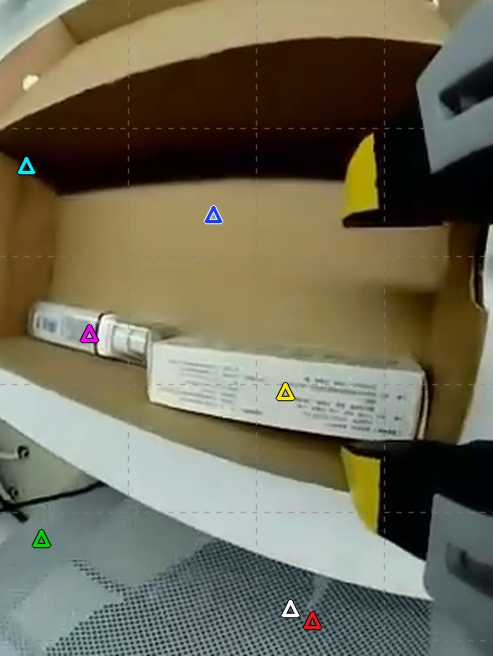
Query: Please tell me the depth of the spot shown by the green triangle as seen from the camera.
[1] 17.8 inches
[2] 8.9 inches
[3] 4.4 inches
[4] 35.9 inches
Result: 2
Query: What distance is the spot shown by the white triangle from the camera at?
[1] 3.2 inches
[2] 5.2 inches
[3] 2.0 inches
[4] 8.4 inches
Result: 4
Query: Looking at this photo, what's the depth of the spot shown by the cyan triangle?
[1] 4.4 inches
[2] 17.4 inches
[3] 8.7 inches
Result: 3
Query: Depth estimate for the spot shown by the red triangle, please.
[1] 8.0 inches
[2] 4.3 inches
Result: 1
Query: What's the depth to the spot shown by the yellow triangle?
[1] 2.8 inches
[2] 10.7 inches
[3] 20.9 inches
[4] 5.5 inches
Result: 4
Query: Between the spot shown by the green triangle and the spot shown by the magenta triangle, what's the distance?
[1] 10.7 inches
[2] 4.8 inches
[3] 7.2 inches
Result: 3
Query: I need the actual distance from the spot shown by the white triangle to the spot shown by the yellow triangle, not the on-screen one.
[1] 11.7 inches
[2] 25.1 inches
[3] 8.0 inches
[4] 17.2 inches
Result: 3
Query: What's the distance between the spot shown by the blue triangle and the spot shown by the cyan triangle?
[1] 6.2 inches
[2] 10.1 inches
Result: 1
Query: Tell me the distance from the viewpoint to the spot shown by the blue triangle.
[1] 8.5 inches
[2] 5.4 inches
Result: 1
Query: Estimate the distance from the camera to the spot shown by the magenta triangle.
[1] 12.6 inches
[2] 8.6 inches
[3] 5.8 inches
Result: 2
